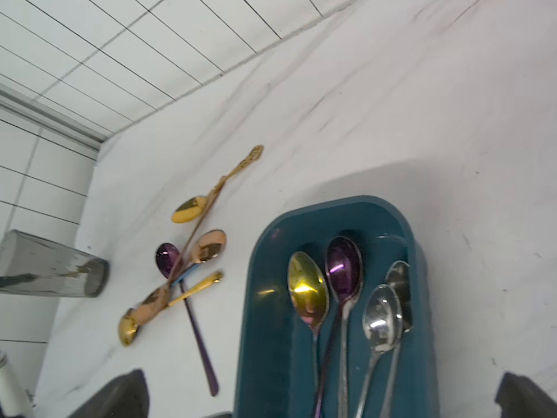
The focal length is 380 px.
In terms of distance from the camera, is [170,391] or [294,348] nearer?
[294,348]

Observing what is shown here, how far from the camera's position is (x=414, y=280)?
0.259m

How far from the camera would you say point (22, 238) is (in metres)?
0.581

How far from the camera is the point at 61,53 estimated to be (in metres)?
0.665

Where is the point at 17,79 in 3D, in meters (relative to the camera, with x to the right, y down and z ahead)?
(-0.471, -0.223, 0.733)

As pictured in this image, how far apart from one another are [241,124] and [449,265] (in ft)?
1.175

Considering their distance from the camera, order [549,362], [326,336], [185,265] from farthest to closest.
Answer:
[185,265]
[326,336]
[549,362]

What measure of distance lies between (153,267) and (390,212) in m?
0.413

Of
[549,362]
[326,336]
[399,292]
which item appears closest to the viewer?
[549,362]

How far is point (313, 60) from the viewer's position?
504 millimetres

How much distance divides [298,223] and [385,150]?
11.8 centimetres

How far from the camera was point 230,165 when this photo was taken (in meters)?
0.549

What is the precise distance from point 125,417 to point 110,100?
767 mm

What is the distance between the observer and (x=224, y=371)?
44.1 cm

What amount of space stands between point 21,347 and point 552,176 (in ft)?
2.784

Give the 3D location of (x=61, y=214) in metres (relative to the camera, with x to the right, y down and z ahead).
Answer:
(-0.433, 0.006, 0.824)

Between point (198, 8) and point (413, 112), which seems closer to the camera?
point (413, 112)

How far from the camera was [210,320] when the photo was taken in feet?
1.576

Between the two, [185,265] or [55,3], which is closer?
[185,265]

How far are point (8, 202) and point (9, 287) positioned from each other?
25.0 centimetres

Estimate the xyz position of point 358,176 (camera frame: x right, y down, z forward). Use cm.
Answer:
(8.7, -3.3, 39.9)

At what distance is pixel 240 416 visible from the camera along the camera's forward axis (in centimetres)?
32.7

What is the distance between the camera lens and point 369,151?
39.7 centimetres
